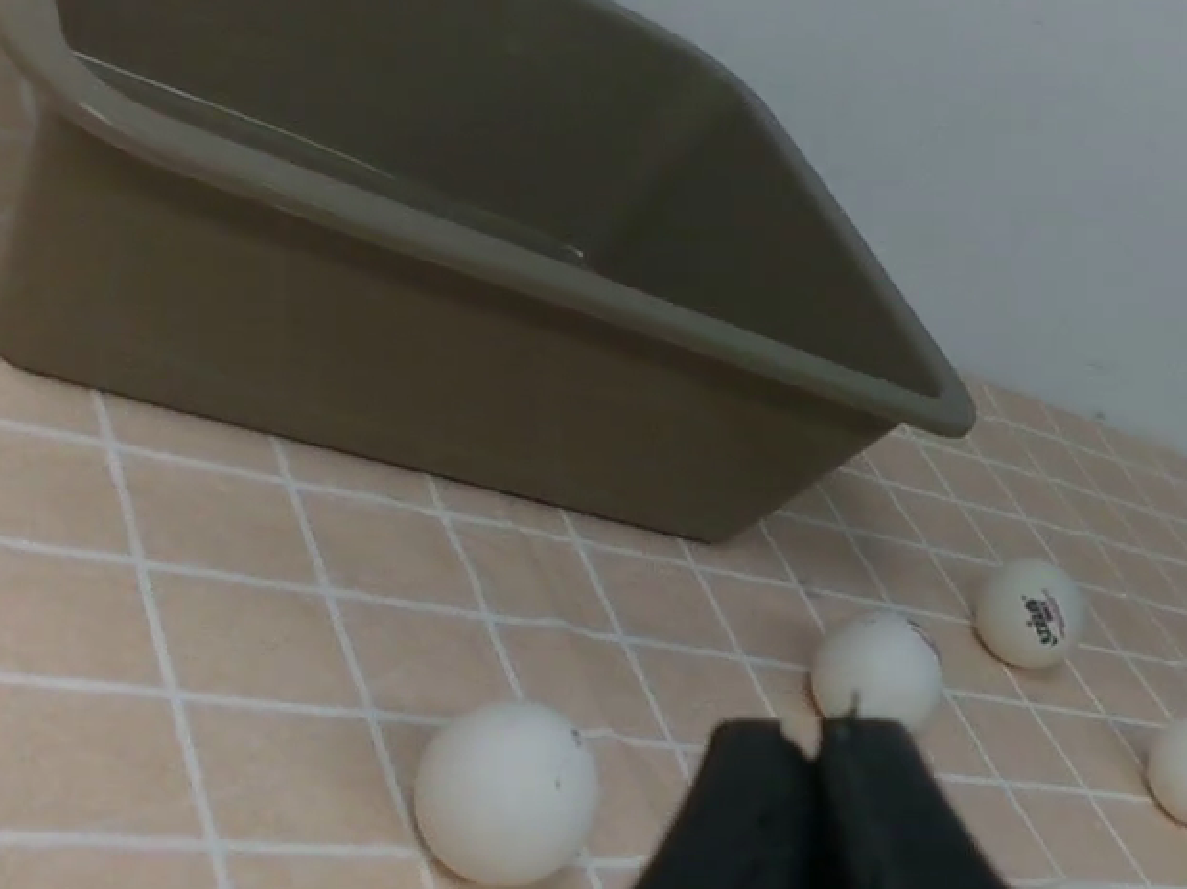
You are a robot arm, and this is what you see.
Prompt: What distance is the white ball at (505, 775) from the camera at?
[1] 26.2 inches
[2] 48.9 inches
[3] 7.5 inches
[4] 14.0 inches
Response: 4

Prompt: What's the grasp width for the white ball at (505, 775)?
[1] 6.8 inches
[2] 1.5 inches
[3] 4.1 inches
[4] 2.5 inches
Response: 2

